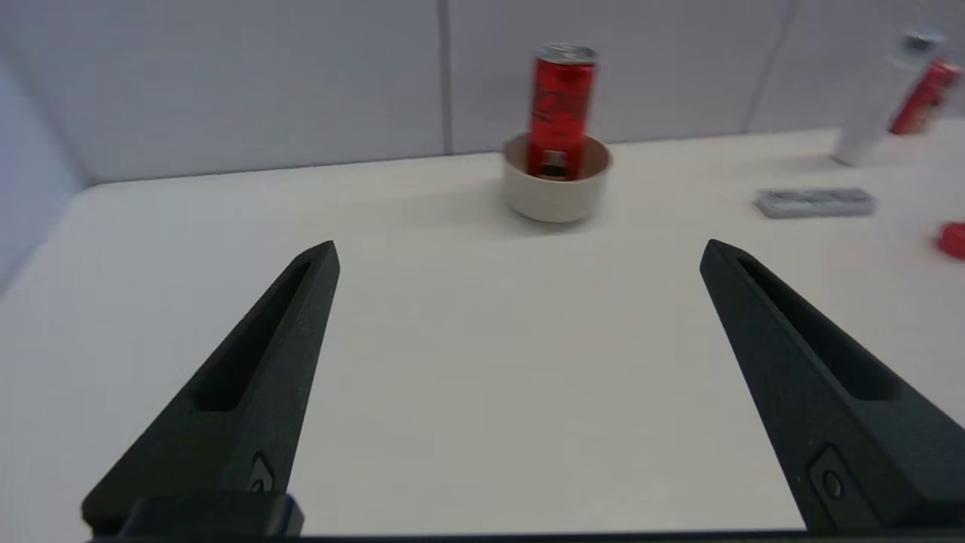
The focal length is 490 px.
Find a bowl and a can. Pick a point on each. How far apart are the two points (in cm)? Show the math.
Bowl: at (556, 196), depth ≈ 46.7 cm
Can: at (562, 97), depth ≈ 44.3 cm
Gap across the image ≈ 8.7 cm
Depth gap = 46.7 − 44.3 = 2.4 cm
Total distance = √(gap across the image² + depth gap²) = √(8.7² + 2.4²) = 9.0 cm
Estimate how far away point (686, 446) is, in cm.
32.5
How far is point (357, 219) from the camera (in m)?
0.51
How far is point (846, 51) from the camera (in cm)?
59.1
